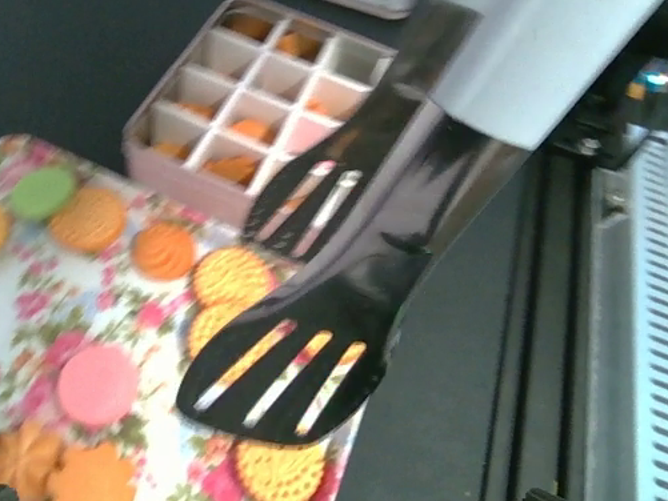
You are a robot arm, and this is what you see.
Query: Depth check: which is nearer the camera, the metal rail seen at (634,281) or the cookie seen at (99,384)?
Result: the cookie
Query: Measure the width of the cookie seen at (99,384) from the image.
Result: about 4.4 centimeters
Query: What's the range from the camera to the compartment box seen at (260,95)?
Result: about 41.4 centimeters
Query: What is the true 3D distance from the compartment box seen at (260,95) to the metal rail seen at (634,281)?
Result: about 30.8 centimeters
